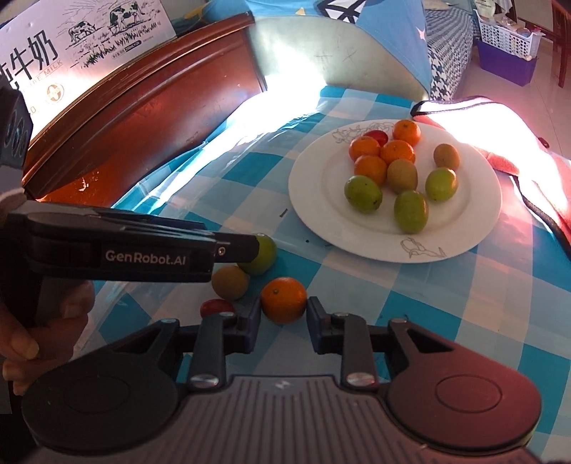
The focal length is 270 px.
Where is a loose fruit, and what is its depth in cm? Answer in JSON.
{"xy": [230, 282], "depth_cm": 19.3}
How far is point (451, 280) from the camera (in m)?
0.160
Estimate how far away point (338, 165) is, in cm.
26.0
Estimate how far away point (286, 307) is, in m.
0.129
